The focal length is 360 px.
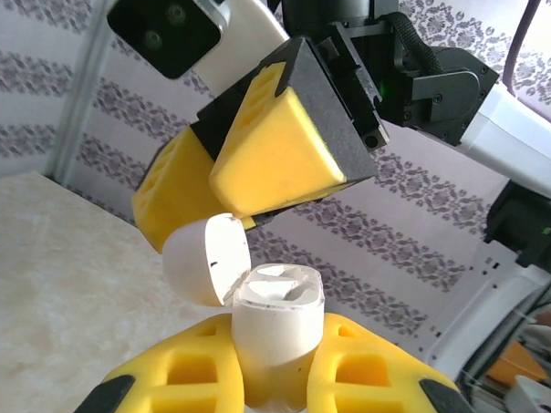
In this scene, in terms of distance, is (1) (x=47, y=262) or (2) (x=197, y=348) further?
(1) (x=47, y=262)

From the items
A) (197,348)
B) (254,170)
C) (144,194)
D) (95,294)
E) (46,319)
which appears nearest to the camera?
(197,348)

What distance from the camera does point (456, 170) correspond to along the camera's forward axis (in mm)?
693

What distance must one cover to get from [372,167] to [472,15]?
66.1 cm

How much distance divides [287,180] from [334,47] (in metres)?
0.080

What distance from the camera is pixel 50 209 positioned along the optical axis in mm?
672

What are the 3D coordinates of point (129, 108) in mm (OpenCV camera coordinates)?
(-320, -214, 780)

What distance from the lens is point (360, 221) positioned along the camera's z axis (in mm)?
749

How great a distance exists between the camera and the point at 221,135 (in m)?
0.179

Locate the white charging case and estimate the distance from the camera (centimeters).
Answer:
[277,336], 7.1 centimeters

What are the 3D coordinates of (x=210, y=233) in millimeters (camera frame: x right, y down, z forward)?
(-17, 7, 94)

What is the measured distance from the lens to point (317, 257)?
2.568 feet

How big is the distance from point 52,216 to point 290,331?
28.11 inches

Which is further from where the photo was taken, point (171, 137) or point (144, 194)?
point (171, 137)

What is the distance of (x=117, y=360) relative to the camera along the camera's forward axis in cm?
44.8

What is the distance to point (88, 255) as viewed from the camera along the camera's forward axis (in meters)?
0.603

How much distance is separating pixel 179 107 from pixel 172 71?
2.044 feet

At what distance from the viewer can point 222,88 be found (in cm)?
18.2
